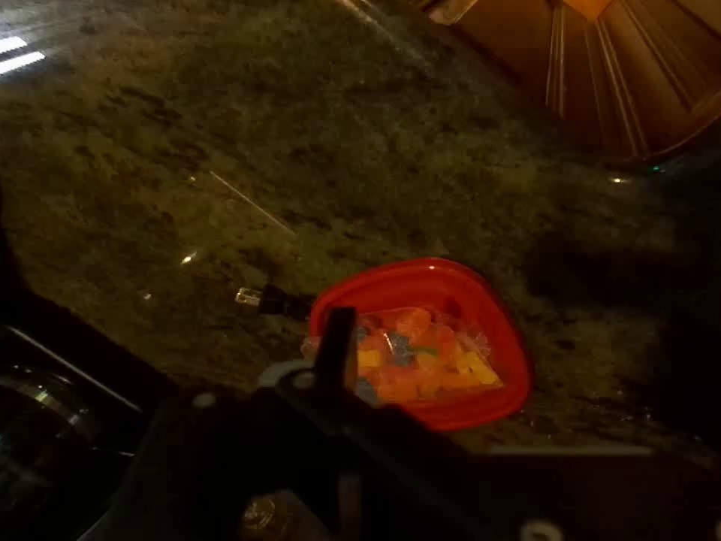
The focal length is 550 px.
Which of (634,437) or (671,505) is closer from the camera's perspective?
(671,505)

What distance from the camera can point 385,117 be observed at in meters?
0.323

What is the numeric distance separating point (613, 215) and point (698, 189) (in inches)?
1.74

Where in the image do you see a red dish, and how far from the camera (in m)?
(433, 279), 0.355 m

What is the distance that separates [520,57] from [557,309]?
155 millimetres

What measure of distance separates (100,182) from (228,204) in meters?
0.104

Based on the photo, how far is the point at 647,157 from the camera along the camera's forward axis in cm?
28.4

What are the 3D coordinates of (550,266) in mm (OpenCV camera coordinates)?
(117, -3, 332)

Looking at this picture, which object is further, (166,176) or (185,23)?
(166,176)

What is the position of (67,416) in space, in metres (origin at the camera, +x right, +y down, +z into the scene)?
(-0.255, 0.128, 0.500)

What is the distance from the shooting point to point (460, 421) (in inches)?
15.22

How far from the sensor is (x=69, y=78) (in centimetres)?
38.0

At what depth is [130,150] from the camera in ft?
1.295

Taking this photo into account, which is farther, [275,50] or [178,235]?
[178,235]

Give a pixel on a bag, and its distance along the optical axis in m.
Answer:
(433, 361), 0.375 m

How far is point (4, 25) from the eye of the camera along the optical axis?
375 millimetres

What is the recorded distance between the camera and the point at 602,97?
0.283 m

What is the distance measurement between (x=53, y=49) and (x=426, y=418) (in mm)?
350

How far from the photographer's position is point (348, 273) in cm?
38.7
